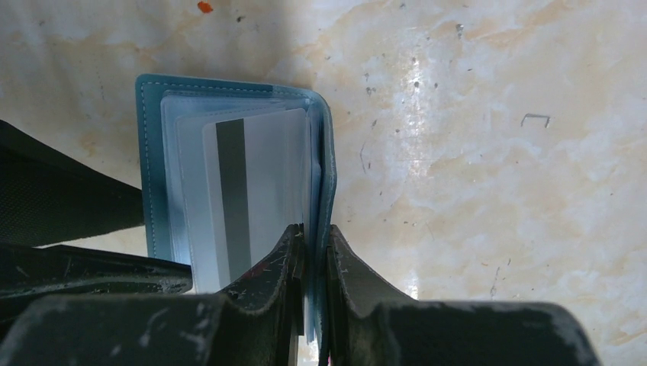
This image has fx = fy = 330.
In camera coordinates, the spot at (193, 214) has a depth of 16.3 cm.
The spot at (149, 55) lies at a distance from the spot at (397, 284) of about 19.7 cm.
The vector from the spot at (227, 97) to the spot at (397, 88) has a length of 8.6 cm.
